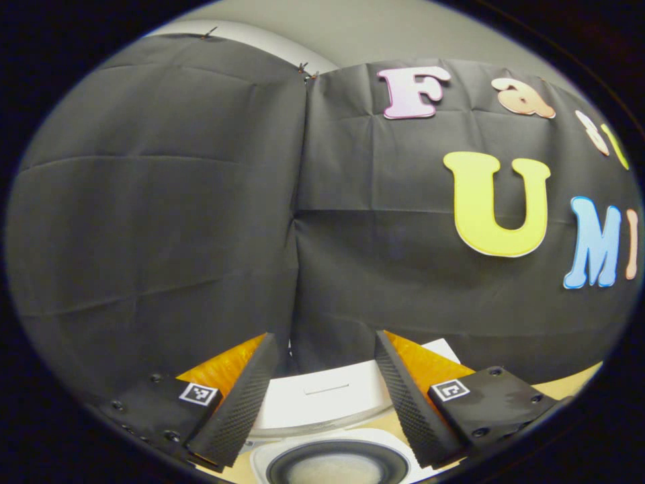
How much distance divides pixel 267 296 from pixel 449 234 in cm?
68.2

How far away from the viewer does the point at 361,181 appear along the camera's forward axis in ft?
2.356

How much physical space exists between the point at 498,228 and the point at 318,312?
0.718 metres

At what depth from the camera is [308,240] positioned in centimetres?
84.4

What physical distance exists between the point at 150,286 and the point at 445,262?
84.4cm

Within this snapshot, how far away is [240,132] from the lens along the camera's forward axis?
63.3cm

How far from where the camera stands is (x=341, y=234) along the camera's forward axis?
2.488ft

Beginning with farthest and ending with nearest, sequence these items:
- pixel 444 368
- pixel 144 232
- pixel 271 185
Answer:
1. pixel 271 185
2. pixel 144 232
3. pixel 444 368

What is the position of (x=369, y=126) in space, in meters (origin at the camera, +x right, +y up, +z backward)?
(0.180, 0.507, -0.703)

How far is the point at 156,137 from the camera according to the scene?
39.7 centimetres

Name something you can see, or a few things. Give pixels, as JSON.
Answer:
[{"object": "raised lid", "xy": [326, 396]}]

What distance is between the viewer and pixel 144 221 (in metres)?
0.423

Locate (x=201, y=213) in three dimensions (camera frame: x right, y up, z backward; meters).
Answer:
(-0.362, 0.099, -0.569)

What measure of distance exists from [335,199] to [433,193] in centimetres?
35.2

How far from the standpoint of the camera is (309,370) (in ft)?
2.755

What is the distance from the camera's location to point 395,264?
642 millimetres

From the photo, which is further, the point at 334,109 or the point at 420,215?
the point at 334,109

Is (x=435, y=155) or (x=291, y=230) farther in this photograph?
(x=291, y=230)
